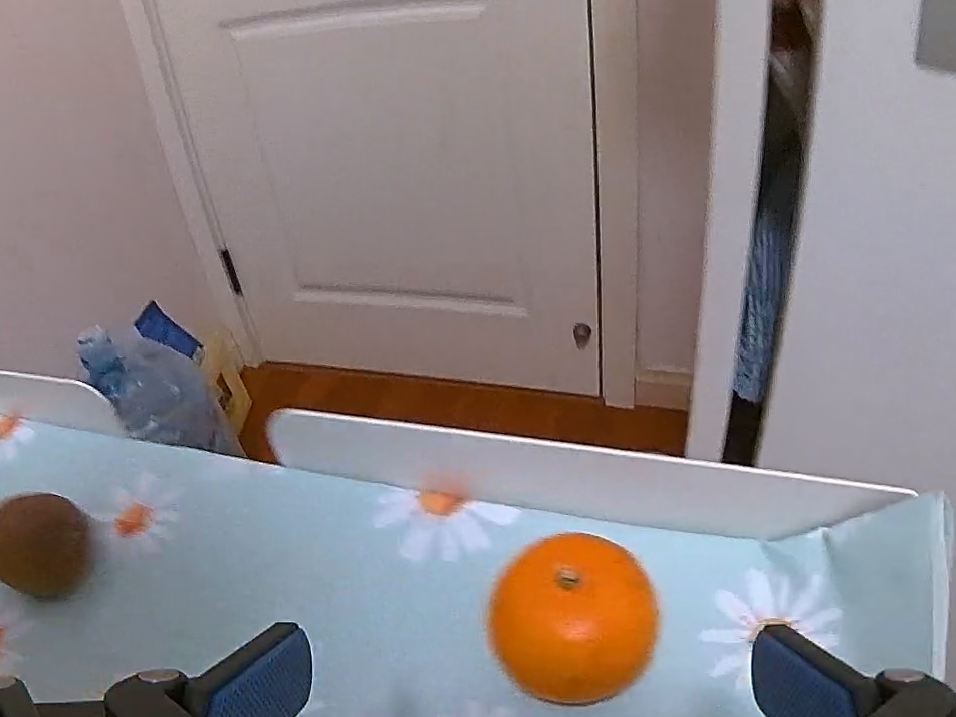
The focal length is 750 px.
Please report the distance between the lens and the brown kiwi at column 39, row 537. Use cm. 28.3
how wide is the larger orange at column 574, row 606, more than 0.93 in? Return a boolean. True
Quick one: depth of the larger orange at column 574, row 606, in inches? 9.2
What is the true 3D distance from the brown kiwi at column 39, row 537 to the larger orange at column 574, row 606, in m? 0.238
